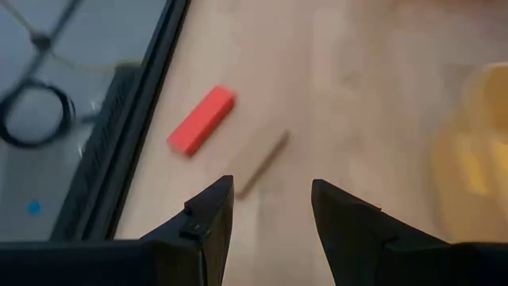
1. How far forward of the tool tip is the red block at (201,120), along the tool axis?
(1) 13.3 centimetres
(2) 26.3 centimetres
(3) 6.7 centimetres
1
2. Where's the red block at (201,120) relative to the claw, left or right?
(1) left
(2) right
1
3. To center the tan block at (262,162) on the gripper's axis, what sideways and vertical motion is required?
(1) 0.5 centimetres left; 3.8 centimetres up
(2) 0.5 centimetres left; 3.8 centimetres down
2
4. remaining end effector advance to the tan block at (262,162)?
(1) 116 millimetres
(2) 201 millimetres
1
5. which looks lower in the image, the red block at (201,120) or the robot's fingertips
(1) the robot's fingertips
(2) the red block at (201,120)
1
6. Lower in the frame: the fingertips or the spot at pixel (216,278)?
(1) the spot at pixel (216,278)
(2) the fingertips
1
